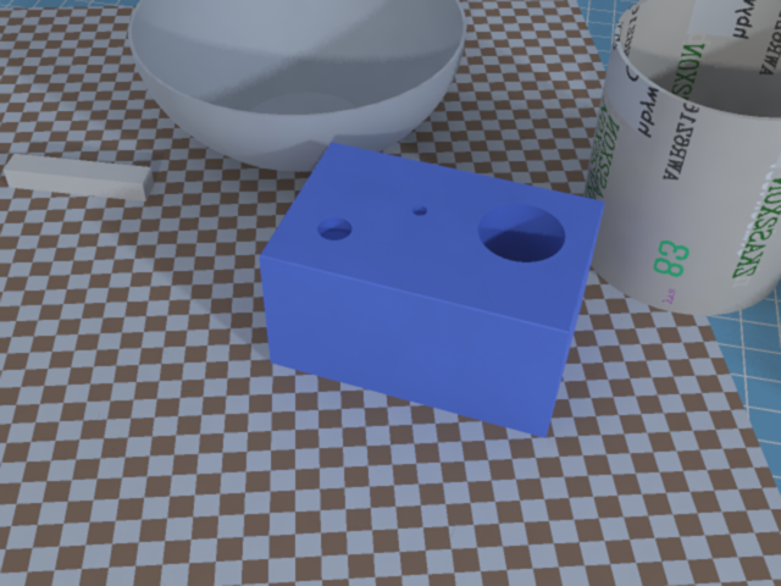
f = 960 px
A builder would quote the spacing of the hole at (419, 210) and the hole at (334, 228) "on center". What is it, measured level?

1.3 inches

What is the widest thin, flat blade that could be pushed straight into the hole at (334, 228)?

0.5 inches

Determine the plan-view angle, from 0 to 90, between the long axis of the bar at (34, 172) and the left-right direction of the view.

8°

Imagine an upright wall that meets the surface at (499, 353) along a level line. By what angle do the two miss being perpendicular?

90°

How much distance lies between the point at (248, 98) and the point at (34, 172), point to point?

4.6 inches

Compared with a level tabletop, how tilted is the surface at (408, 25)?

58°

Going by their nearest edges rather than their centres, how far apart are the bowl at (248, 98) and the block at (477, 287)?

0.4 inches

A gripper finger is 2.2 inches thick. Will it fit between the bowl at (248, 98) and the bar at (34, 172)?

no

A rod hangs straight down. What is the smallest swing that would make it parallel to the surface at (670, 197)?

1°

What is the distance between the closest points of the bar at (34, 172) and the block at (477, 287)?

3.8 inches

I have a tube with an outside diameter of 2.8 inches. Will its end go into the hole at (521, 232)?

no

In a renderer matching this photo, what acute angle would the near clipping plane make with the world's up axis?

45°

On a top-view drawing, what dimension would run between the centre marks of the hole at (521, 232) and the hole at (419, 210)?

1.5 inches

